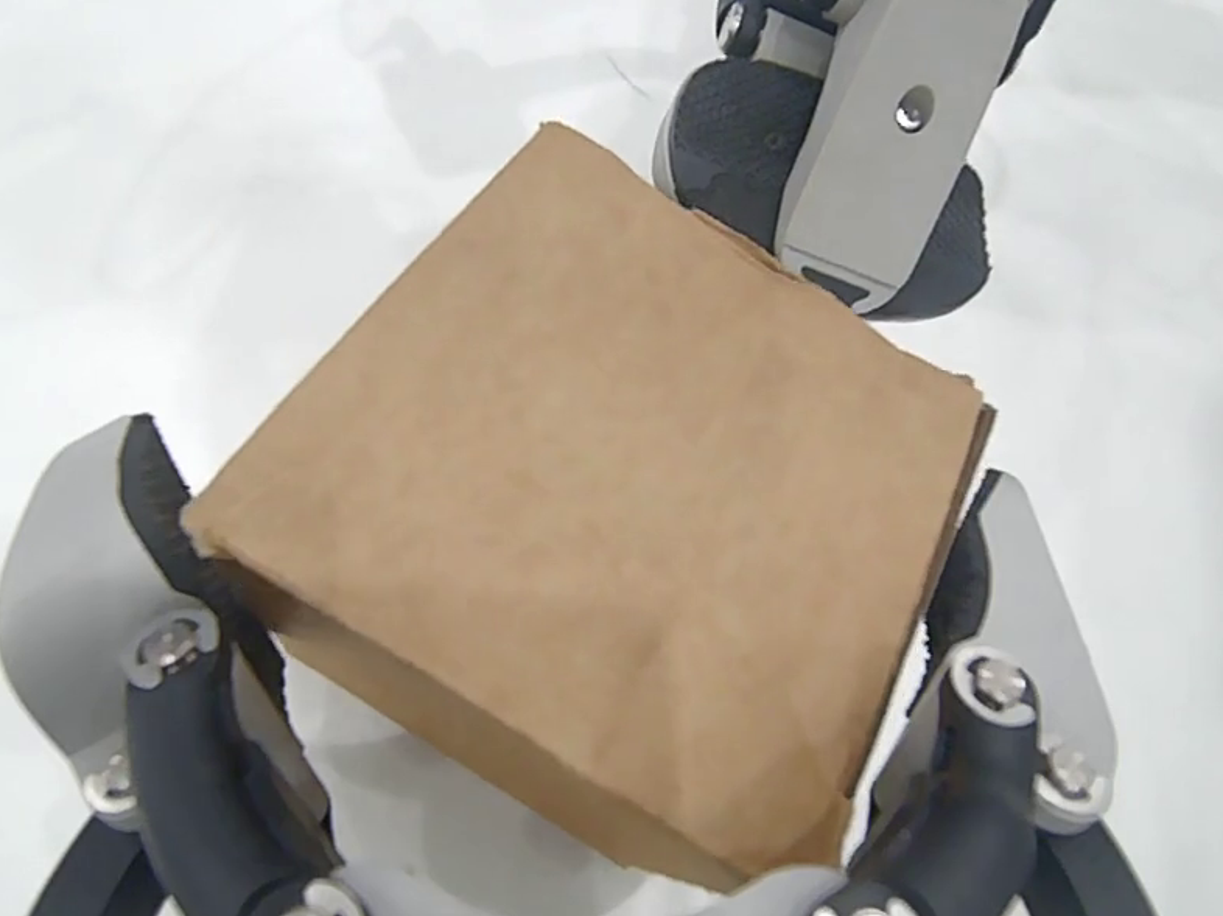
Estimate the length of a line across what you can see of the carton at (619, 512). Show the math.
Real span ≈ 8.1 cm
Endpoints: (344, 336), (891, 685)
Span in the image = sqrt((891 - 344)^2 + (685 - 336)^2) = 649 px
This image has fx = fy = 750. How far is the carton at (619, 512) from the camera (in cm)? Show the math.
Distance = focal length * real span / span in the image = 750 * 8.1 / 649 = 9.4 cm
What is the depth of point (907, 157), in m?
0.10
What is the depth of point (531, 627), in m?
0.08
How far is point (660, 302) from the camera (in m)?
0.11
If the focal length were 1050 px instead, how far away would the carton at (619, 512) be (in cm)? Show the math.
Distance = focal length * real span / span in the image = 1050 * 8.1 / 649 = 13.1 cm
